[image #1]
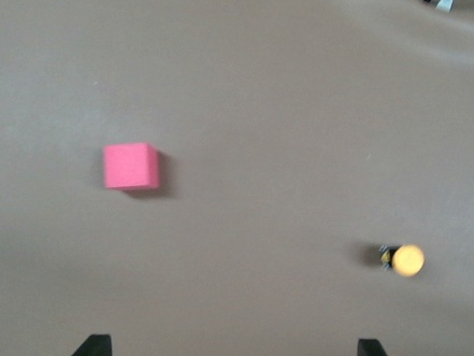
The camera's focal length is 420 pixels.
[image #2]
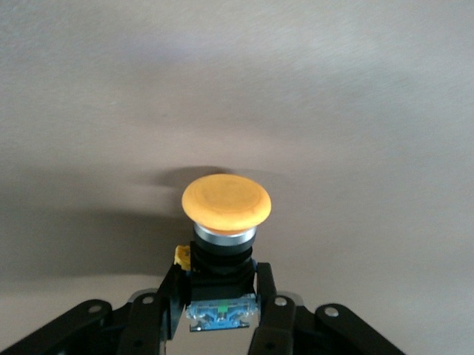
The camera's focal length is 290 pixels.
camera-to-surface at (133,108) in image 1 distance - 0.65 m
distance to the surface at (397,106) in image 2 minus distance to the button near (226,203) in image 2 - 0.03 m
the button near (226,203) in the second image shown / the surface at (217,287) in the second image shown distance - 0.05 m
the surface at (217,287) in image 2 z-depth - 0.14 m
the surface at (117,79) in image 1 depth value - 0.66 m
